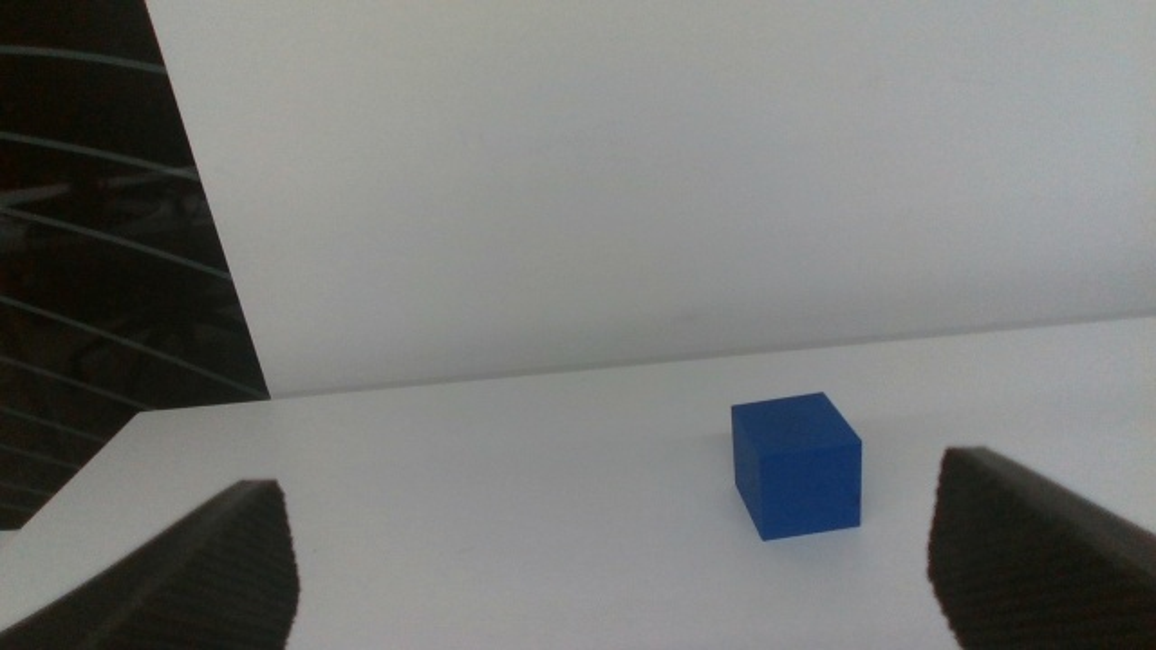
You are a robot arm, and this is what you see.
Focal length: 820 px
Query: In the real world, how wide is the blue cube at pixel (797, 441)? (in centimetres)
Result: about 7 centimetres
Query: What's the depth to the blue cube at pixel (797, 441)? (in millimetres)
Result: about 395 millimetres
